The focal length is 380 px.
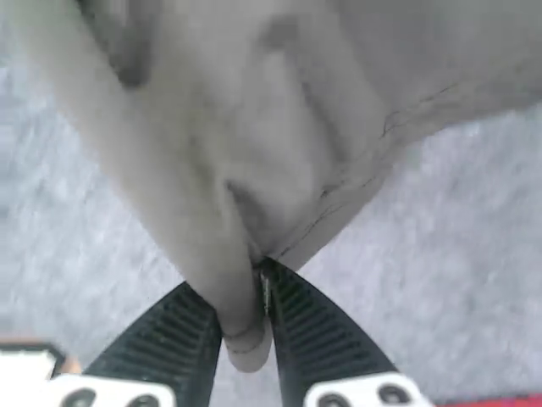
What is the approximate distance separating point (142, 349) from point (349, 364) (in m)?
0.046

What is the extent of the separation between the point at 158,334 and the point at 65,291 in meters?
0.171

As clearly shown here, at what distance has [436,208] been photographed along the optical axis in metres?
0.207

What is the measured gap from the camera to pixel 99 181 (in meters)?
0.201

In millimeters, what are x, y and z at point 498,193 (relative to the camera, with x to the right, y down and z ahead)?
(121, -3, 203)

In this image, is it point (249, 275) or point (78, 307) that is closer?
point (249, 275)

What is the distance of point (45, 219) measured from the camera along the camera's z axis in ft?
0.690

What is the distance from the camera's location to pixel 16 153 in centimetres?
19.4

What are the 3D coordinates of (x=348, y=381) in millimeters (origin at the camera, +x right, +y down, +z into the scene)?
(16, 36, 76)

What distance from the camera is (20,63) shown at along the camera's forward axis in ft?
0.575

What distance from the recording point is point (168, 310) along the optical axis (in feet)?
0.335

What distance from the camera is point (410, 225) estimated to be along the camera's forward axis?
212 mm

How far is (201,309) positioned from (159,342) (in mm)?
18

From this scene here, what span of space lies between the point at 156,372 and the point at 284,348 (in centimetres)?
2.9

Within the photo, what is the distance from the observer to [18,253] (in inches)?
8.67

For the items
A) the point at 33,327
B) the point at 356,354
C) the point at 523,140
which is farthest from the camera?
the point at 33,327

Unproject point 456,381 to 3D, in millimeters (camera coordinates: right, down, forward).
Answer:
(131, 127, 268)

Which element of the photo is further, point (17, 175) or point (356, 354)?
point (17, 175)

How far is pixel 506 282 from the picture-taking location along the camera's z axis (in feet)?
0.751

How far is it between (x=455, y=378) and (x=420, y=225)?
0.429 ft

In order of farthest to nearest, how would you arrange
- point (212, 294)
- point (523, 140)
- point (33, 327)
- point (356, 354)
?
point (33, 327), point (523, 140), point (212, 294), point (356, 354)

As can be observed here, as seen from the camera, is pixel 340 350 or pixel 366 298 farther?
pixel 366 298

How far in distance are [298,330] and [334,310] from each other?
1.2 centimetres
